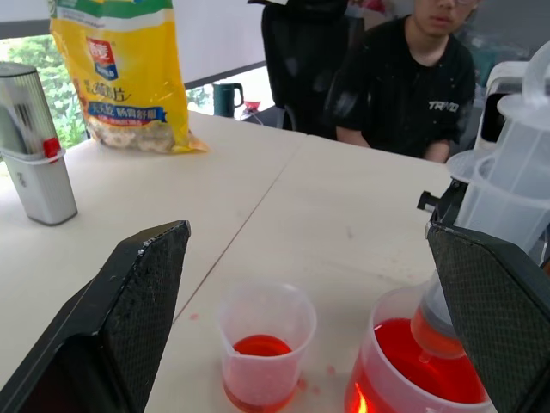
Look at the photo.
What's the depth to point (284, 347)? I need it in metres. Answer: 0.29
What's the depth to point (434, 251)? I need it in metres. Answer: 0.10
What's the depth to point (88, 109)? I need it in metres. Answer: 0.58
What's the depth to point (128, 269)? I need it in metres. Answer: 0.07
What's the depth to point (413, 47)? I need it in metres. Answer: 0.94
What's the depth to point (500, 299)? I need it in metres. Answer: 0.07
